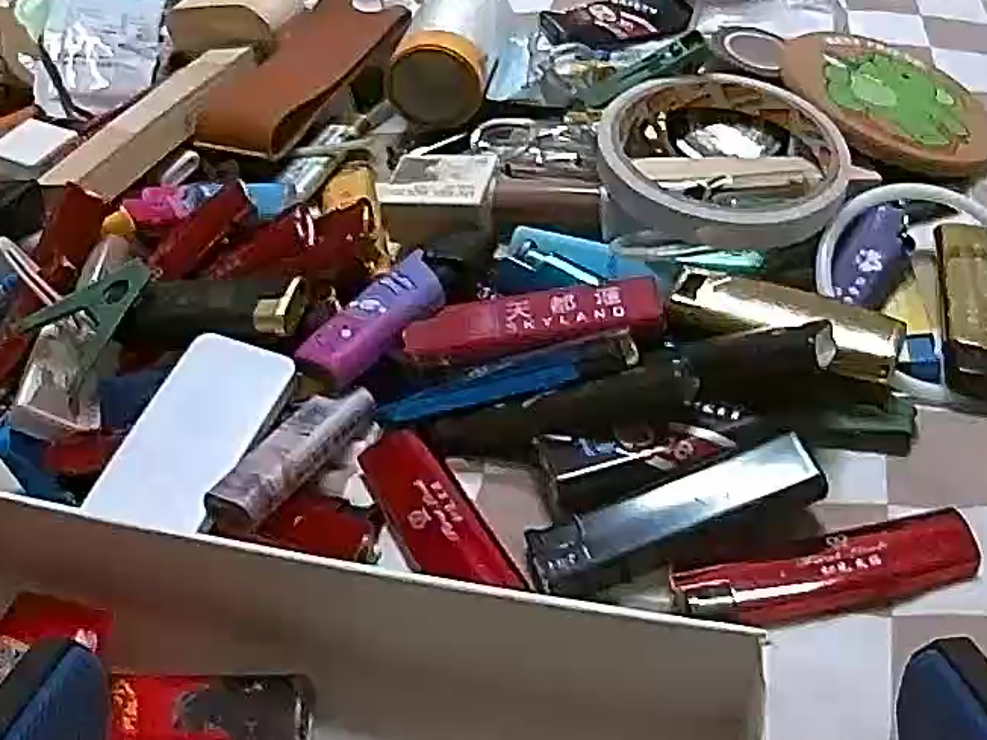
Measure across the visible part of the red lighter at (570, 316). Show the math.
Physical span ~ 8.2 cm
Edge pixels: (401, 341), (664, 303)
Span in pixels = sqrt((664 - 401)**2 + (341 - 303)**2) = 266 px
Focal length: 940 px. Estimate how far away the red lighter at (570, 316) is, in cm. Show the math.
Distance = focal length * physical span / span in pixels = 940 * 8.2 / 266 = 29.0 cm
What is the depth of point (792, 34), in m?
0.400
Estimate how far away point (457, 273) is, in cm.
31.5
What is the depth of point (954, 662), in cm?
9.8
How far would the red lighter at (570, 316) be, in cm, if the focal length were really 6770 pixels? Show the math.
Distance = focal length * physical span / span in pixels = 6770 * 8.2 / 266 = 208.7 cm
